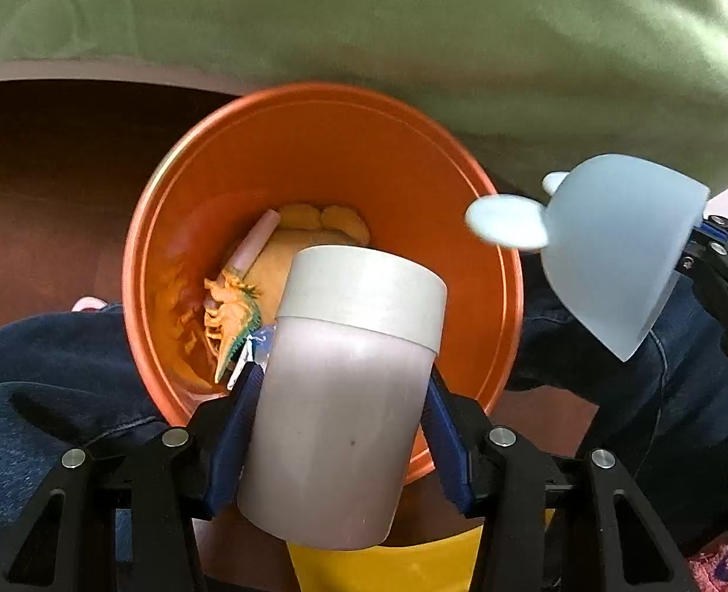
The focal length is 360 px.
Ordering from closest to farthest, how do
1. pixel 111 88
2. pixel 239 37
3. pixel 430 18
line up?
pixel 430 18, pixel 239 37, pixel 111 88

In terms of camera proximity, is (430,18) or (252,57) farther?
(252,57)

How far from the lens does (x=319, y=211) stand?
35.9 centimetres

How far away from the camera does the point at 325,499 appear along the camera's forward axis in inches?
2.89

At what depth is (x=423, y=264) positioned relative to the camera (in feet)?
1.045

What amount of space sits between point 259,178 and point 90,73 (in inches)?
6.80

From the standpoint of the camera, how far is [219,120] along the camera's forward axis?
166 mm

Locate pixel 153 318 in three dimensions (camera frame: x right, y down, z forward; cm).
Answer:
(-11.2, 1.3, 16.9)

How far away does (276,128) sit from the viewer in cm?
20.9

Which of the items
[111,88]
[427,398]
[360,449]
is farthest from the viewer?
[111,88]

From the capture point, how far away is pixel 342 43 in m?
0.160

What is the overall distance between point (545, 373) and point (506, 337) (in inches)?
6.64

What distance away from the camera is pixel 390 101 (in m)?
0.197

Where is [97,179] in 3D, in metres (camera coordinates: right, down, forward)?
(-0.356, -0.155, 0.367)

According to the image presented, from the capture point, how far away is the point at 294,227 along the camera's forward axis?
36.0 cm

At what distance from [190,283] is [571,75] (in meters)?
0.301

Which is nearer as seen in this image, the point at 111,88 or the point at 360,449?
the point at 360,449

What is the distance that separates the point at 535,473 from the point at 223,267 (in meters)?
0.323

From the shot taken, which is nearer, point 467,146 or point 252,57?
point 252,57

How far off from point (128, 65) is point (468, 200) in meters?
0.262

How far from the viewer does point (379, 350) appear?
8.2 cm

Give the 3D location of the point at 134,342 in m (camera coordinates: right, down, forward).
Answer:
(-0.108, 0.023, 0.145)

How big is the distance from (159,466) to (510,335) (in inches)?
8.29
